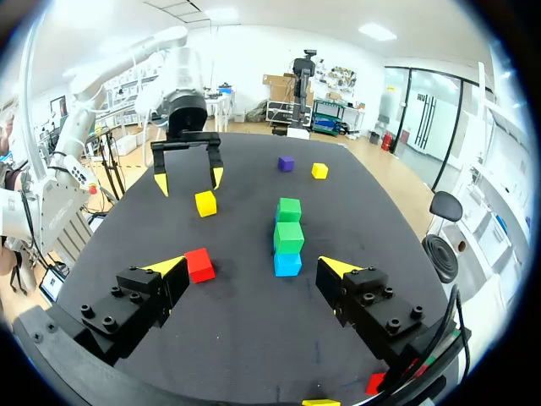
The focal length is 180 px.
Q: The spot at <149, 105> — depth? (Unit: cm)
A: ~29.2 cm
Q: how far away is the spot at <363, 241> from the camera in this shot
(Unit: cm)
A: ~27.4 cm
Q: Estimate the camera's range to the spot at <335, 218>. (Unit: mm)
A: ~322 mm
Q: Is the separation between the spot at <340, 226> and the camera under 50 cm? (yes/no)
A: yes
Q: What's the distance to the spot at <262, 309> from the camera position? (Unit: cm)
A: ~18.1 cm
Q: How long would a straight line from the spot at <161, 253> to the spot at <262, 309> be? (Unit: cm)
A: ~16.4 cm
